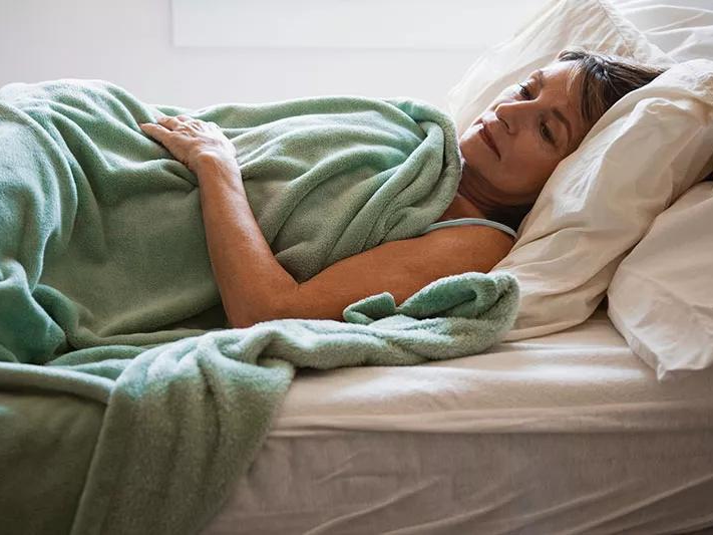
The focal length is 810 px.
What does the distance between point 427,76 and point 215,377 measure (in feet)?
5.30

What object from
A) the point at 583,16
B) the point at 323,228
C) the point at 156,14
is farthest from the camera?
the point at 156,14

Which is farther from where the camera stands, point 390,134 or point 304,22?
point 304,22

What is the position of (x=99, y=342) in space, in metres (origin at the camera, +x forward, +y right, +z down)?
(1.07, -0.34, 0.10)

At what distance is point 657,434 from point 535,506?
0.17 meters

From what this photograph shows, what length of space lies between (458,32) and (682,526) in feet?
5.27

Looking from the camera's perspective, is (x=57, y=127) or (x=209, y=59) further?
(x=209, y=59)

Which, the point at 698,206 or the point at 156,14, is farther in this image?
the point at 156,14

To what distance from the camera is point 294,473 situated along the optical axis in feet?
2.93

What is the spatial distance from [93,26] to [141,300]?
1252mm

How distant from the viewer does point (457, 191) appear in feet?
4.61

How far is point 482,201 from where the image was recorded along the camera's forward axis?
4.59 feet

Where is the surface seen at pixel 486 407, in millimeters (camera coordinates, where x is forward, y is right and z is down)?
(942, 151, 162)

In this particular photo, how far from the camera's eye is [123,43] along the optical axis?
7.14 ft

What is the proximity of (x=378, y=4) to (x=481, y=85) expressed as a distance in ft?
2.36

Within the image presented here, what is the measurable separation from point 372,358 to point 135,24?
151 centimetres

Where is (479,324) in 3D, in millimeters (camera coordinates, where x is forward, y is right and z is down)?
(1036, 157, 73)

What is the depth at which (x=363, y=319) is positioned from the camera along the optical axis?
110cm

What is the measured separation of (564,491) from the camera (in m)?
0.95

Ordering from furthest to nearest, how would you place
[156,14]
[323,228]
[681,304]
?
[156,14], [323,228], [681,304]

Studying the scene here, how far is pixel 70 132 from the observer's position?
46.6 inches

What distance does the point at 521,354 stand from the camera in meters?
1.04

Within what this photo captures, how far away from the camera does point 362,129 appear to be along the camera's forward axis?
1.36m
